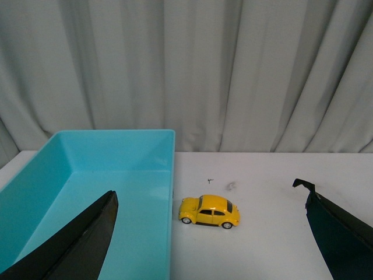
the spot at (366, 226) depth estimate (cm): 7.7
camera-to-box wall @ (170, 193) distance (cm): 33.5
the toy @ (210, 212) distance from lens (cm): 38.9
shallower of the spot at (277, 128) and the spot at (312, 50): spot at (312, 50)
the spot at (283, 126) range from camera (cm): 55.3
the spot at (313, 54)–the toy @ (210, 212) distance (cm): 36.6
the spot at (145, 56) distance to camera (cm): 44.7
3D dist the spot at (145, 56) to the box wall @ (170, 193) (cm): 27.0
